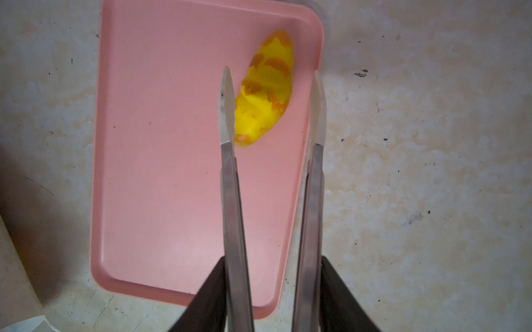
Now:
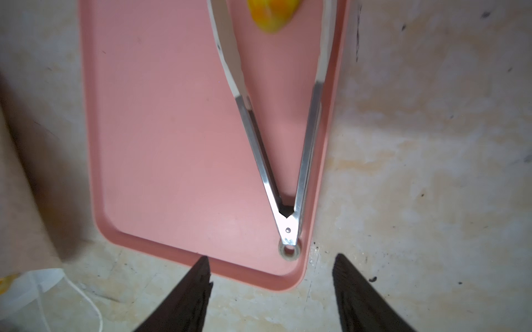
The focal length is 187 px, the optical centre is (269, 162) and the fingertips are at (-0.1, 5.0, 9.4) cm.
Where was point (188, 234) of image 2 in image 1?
[182, 278]
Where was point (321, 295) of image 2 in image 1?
[290, 318]
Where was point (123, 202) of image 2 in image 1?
[121, 251]
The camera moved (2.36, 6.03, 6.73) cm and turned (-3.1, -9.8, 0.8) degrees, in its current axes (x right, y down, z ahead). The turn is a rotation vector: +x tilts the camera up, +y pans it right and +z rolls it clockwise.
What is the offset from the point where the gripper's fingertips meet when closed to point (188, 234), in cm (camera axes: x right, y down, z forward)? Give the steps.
In image 1: (182, 278)
Lens distortion: small
With the camera's turn undone = (182, 278) rotated by (3.1, 9.8, -0.8) degrees = (222, 259)
Parallax in x = 222 - 188 = 34 px
Pixels from centre = 222 - 269 = -47 px
Depth = (focal length × move right - pixels from centre × move ahead) / parallax = (187 × 2.36 - (-47) × 6.73) / 34 = (441.32 - (-316.31)) / 34 = 757.63 / 34 = 22.3 cm
Right of the camera ≈ -9.8 cm
Down from the camera ≈ 8.1 cm
Offset = (right, down, depth) - fingertips = (-9.8, 8.1, 22.3) - (-0.1, 5.0, 9.4) = (-9.7, 3.1, 12.9) cm
Between the fingers? no
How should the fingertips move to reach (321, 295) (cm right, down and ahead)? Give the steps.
In image 1: (290, 318)
Lens distortion: small, but non-square pixels can throw off triangulation
Depth ≈ 20.2 cm
Right of the camera ≈ 5.6 cm
Down from the camera ≈ 13.5 cm
Offset = (right, down, depth) - fingertips = (5.6, 13.5, 20.2) - (-0.1, 5.0, 9.4) = (5.7, 8.5, 10.8) cm
Between the fingers? no
